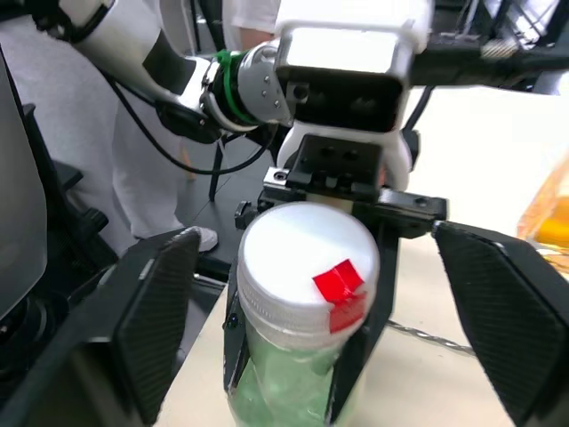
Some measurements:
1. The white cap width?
38 millimeters
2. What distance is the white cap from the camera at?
99 millimeters
